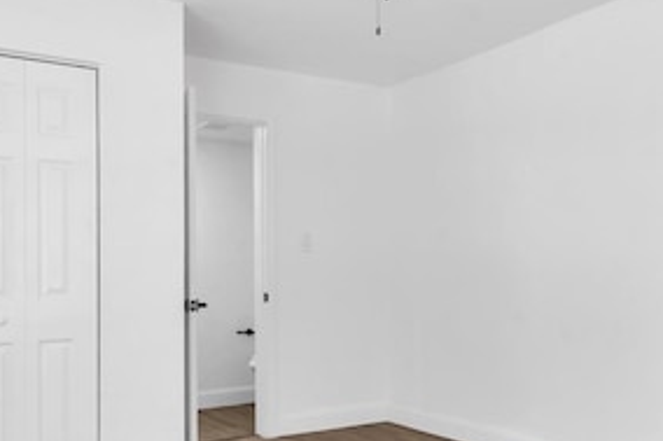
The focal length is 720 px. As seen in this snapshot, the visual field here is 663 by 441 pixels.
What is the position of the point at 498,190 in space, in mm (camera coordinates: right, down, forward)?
(1065, -181, 4564)

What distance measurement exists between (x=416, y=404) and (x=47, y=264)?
2816mm

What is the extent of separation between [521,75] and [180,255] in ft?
7.56

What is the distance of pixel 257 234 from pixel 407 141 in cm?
131

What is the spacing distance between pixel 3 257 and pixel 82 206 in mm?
426

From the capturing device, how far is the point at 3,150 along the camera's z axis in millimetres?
3360

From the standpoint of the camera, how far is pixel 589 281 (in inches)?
154

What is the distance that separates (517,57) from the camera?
4461mm

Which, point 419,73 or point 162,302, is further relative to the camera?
point 419,73

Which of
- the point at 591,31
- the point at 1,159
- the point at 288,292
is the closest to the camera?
the point at 1,159

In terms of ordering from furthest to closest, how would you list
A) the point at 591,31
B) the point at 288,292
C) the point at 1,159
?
the point at 288,292, the point at 591,31, the point at 1,159

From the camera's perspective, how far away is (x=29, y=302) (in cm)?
334

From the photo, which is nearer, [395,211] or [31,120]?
[31,120]

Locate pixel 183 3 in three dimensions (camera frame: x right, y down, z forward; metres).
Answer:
(-0.76, -1.10, 3.87)

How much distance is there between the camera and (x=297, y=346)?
16.5 ft

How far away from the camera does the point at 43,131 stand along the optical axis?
11.3ft

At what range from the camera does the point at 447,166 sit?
499cm

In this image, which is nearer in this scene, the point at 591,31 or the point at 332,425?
the point at 591,31

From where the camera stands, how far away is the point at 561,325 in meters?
4.07

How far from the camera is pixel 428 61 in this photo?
491 cm

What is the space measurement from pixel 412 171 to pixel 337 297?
1073 mm

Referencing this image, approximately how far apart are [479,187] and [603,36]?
1.21m

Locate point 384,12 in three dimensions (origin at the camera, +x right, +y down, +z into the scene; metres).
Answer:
(0.29, -1.11, 4.02)
